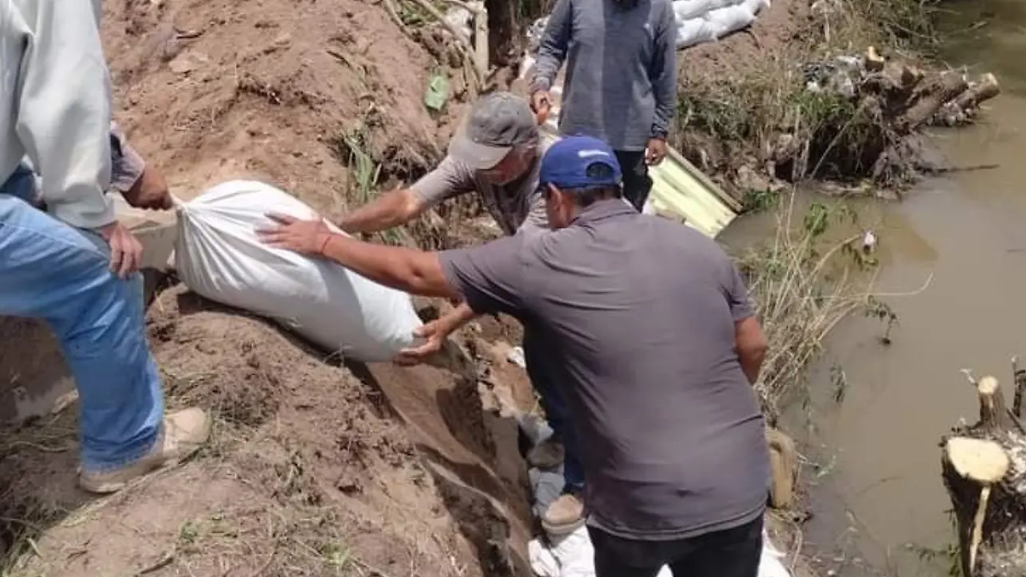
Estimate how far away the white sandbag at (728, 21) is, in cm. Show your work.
Endpoints: (708, 27), (752, 10)
Real size ≈ 31.9 cm
Size in the image = √((752 - 708)² + (27 - 10)²) = 47 px
Focal length ≈ 1290 px
Depth = focal length × real size / size in the image = 1290 × 31.9 / 47 = 875.6 cm
